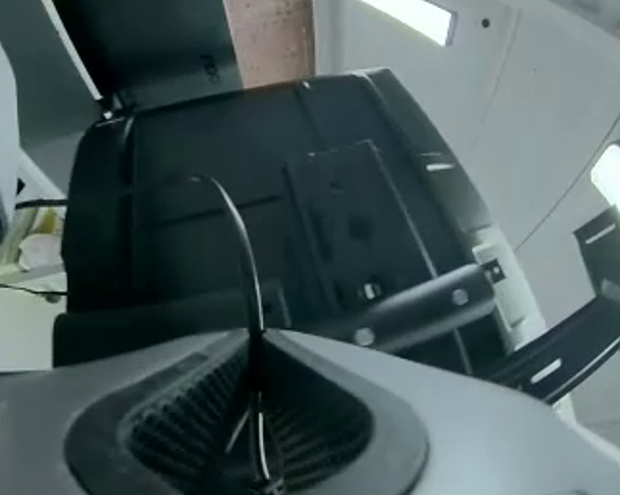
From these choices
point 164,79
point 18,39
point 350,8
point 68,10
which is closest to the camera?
point 18,39

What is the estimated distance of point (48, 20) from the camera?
26.9 cm

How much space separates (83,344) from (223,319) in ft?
0.587

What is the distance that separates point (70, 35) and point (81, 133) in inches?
8.98

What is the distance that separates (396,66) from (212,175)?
2.635 metres

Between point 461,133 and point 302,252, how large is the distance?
214.7 centimetres

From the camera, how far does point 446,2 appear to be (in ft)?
4.848

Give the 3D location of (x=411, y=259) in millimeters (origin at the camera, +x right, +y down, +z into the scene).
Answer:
(109, 15, 312)

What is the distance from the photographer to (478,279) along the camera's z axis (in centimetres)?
25.8

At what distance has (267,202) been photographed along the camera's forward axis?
1.350 feet

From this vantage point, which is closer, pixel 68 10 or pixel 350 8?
pixel 68 10

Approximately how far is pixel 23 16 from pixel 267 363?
63.4cm

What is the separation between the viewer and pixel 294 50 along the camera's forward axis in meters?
3.199

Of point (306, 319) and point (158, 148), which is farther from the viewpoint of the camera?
point (158, 148)

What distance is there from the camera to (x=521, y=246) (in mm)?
1782

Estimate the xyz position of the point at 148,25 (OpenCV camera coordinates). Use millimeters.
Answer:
(-336, -469, 442)

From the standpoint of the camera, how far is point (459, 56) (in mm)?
1628

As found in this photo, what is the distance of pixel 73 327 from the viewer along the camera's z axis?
29.3 centimetres

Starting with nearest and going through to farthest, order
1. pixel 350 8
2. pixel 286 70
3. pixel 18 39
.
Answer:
pixel 18 39 → pixel 350 8 → pixel 286 70

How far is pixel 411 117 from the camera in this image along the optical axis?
1.736 feet

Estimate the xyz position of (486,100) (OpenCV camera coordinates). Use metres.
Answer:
(1.168, -0.878, 1.605)

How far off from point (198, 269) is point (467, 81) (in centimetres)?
211.8

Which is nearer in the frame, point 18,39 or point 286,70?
point 18,39
